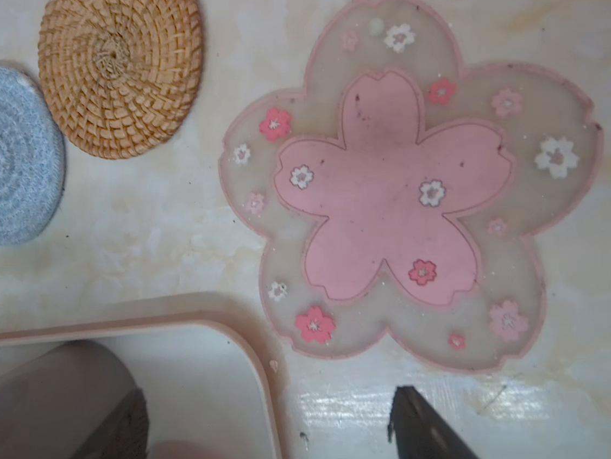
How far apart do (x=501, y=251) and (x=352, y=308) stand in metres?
0.066

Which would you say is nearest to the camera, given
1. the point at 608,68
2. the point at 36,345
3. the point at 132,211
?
the point at 608,68

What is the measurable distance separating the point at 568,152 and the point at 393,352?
104 millimetres

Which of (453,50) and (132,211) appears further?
(132,211)

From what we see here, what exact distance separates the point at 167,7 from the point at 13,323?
0.213 meters

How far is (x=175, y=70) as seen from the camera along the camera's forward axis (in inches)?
6.79

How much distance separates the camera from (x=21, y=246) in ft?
0.719

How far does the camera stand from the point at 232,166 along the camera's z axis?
178 millimetres

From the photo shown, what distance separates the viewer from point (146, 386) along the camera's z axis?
205 millimetres

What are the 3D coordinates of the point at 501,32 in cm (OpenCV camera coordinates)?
(7.7, -7.4, 14.8)

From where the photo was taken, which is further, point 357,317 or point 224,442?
point 224,442

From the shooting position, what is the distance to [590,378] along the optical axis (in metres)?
0.160

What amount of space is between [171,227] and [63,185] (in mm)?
79

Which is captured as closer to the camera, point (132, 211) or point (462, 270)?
point (462, 270)

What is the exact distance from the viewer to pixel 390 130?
162 mm

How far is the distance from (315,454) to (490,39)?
19.3 centimetres

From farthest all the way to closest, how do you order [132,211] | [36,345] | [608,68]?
1. [36,345]
2. [132,211]
3. [608,68]

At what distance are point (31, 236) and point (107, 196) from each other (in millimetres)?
63

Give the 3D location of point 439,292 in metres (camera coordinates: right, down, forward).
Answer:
(0.057, 0.025, 0.167)

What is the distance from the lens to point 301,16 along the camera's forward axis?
0.163 meters

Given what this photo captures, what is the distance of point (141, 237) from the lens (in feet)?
0.646

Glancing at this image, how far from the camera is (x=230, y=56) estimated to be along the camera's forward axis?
172 millimetres

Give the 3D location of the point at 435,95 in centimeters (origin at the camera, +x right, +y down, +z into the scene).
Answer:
(5.4, -5.3, 15.6)
